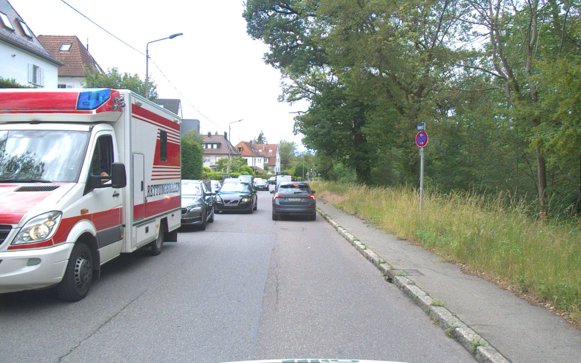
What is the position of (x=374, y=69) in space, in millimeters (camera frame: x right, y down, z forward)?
(3989, -5253, 24691)

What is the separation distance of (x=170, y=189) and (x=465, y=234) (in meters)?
5.92

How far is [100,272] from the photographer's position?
6608mm

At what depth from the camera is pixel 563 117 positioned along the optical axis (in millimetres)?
11198

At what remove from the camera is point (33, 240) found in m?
5.45

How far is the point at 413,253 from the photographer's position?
9.94 metres

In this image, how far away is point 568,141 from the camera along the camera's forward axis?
1033 centimetres

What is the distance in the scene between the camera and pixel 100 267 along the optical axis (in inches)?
259

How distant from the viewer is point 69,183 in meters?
6.16

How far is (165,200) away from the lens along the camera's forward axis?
386 inches

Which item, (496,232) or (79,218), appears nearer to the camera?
(79,218)

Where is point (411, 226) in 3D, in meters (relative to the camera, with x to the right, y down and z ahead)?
(2.93, 1.14, 12.32)

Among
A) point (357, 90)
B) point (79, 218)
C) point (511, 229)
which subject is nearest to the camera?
point (79, 218)

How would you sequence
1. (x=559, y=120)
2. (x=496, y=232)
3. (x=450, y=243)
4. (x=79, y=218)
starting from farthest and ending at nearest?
(x=559, y=120) → (x=450, y=243) → (x=496, y=232) → (x=79, y=218)

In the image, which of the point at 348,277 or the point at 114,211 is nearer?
the point at 114,211

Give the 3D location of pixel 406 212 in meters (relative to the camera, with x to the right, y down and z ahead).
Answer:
(3.29, 0.95, 14.41)

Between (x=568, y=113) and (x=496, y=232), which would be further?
(x=568, y=113)

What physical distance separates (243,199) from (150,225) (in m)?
13.2

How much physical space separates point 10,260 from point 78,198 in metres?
1.12

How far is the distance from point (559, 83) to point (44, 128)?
35.3 ft

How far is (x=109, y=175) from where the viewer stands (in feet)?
23.6

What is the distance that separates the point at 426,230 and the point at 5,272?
28.6ft

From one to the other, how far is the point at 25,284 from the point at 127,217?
2451 millimetres
